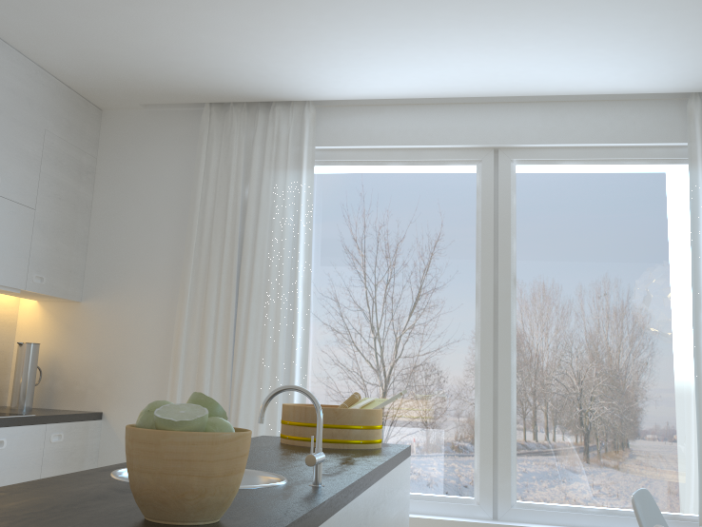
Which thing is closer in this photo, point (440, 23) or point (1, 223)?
point (440, 23)

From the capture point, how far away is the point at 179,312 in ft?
15.2

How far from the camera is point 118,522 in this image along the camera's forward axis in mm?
1314

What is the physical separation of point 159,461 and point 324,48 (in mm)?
2900

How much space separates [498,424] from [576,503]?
1.70ft

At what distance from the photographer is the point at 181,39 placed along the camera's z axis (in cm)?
383

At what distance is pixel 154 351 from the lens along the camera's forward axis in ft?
15.4

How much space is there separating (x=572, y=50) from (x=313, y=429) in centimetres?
209

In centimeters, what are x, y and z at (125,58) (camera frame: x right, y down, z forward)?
(-113, -102, 410)

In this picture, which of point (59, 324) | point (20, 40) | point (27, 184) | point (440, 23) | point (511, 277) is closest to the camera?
point (440, 23)

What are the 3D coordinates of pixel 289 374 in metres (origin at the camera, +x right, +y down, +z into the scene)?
(-0.32, 0.58, 4.47)

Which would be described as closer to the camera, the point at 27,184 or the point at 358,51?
the point at 358,51

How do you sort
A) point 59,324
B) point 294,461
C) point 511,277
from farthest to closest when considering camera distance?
point 59,324 > point 511,277 > point 294,461

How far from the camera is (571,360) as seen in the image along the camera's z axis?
4.41 m

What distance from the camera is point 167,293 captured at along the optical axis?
4.72 m

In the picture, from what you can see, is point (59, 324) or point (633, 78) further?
point (59, 324)

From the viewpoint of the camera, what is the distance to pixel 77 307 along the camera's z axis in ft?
15.7

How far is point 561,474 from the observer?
4.34 metres

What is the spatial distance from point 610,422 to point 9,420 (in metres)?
2.87

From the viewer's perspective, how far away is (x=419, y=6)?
3406 mm

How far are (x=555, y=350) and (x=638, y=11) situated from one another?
179 cm

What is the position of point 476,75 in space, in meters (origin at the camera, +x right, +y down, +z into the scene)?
(0.62, -0.94, 4.17)

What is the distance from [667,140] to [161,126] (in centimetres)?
280
